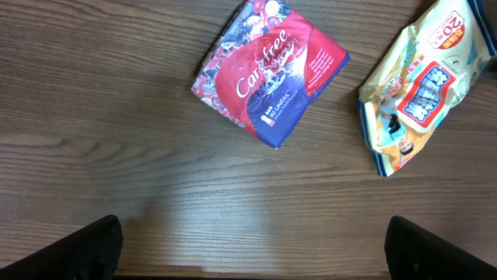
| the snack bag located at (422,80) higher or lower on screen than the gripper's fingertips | higher |
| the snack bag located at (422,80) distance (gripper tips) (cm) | 31.8 |
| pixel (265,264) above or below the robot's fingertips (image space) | below |
